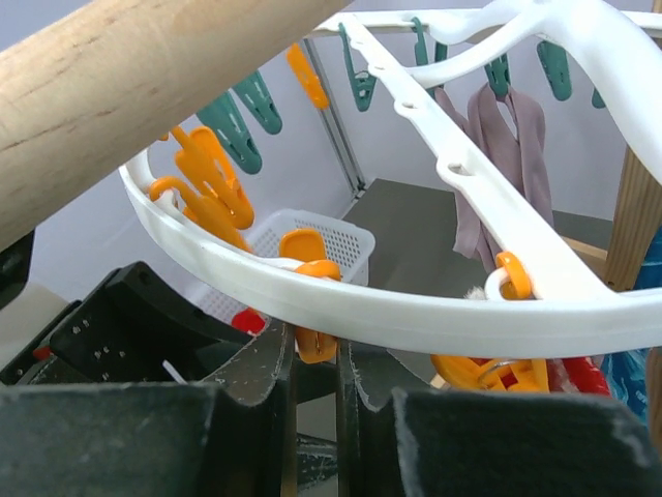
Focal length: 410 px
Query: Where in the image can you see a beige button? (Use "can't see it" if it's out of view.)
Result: can't see it
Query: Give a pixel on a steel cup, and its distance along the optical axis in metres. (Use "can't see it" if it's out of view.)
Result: can't see it
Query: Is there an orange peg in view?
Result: Yes.
